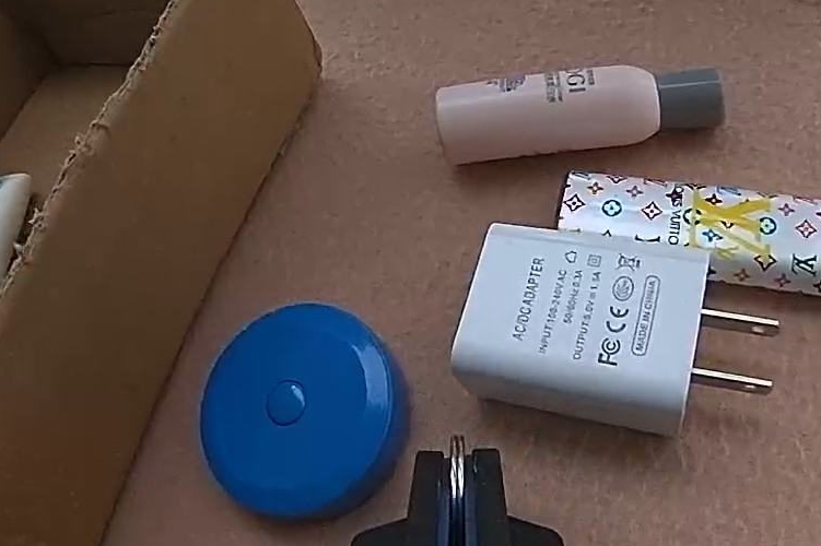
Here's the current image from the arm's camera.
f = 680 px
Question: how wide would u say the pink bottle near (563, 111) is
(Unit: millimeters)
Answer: 20mm

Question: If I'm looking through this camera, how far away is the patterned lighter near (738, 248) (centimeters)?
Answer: 13.6cm

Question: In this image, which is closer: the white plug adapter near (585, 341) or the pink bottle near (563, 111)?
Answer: the white plug adapter

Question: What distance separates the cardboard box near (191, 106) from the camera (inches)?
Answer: 5.8in

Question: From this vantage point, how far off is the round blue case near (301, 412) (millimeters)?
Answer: 143mm

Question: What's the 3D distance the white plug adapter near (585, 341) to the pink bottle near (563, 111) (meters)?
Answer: 0.061m

